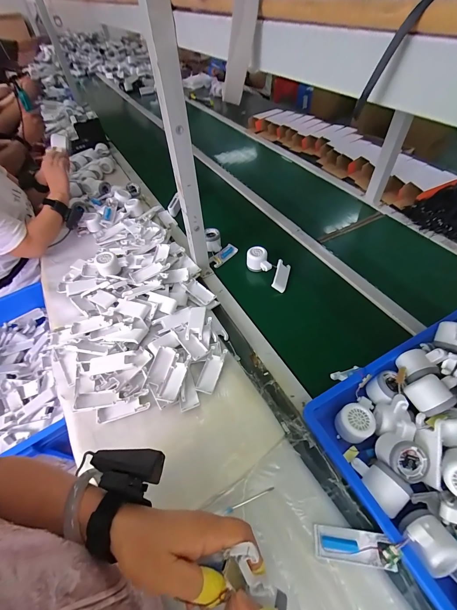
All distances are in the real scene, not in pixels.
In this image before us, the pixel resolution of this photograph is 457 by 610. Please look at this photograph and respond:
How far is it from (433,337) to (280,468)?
401 mm

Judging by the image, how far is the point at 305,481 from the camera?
46.5 centimetres

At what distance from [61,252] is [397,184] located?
3.925 ft

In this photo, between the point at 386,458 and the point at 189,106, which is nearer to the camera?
the point at 386,458

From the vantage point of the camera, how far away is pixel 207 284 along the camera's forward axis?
2.561ft

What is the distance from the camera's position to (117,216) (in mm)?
919

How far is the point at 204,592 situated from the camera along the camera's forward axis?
0.721 ft

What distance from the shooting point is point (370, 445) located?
0.48 metres

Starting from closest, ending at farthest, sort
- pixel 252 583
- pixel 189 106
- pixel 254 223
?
pixel 252 583 → pixel 254 223 → pixel 189 106

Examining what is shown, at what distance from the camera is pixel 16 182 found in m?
0.91

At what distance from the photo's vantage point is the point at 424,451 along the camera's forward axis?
419 mm

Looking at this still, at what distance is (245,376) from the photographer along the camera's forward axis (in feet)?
1.92

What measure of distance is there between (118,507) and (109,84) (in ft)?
9.44

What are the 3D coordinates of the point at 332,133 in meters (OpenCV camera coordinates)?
(0.522, -0.859, 1.369)

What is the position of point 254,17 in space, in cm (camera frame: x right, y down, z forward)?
(2.7, -30.7, 29.1)

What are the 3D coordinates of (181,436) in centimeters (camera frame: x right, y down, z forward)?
(-8.7, 24.4, 50.6)

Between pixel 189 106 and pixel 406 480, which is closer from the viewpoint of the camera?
pixel 406 480

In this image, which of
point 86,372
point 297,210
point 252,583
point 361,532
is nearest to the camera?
point 252,583

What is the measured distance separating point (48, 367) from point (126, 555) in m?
0.67

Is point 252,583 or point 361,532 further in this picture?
point 361,532

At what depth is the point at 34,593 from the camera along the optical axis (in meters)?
0.19

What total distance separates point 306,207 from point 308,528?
100.6cm

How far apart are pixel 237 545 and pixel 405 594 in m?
0.33
